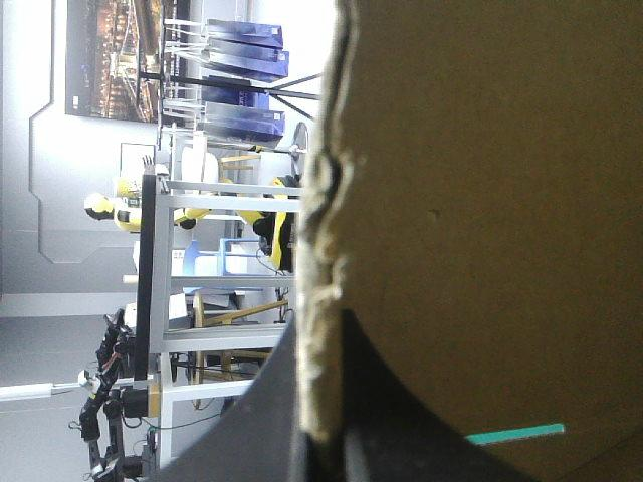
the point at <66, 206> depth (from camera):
4.65 m
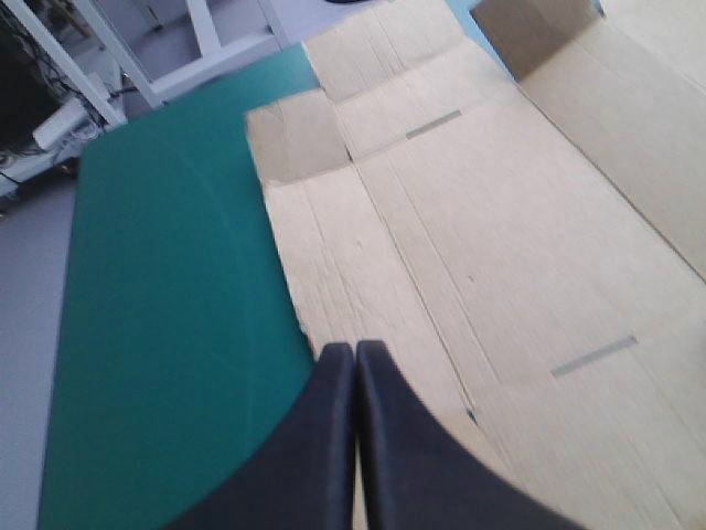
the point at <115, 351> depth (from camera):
0.50 m
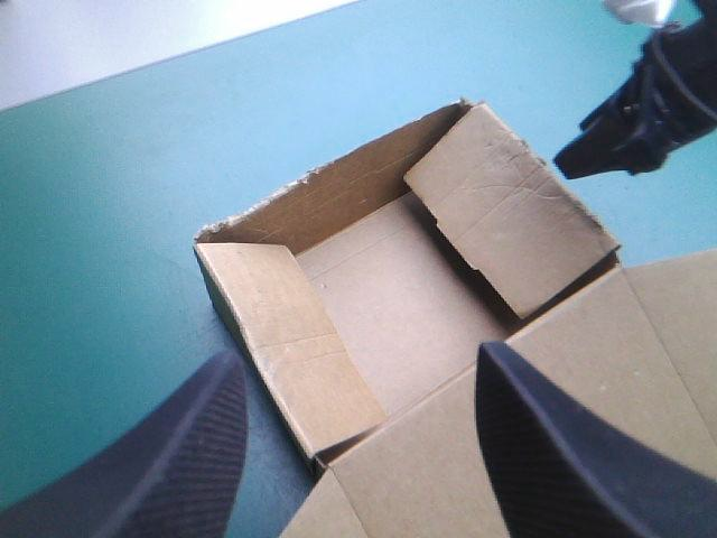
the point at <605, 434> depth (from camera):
0.08 m
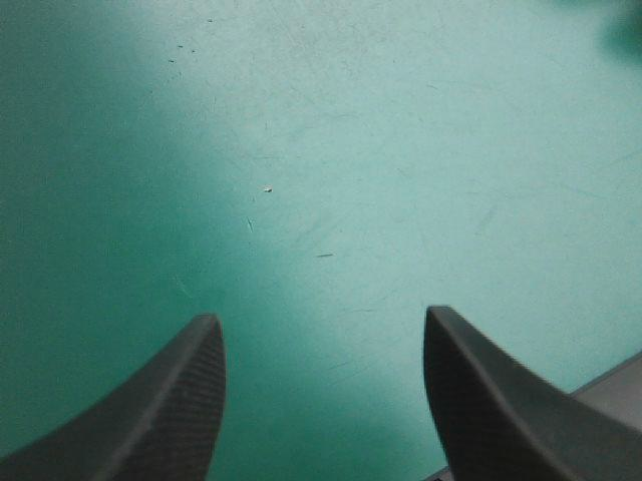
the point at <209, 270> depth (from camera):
0.30 m
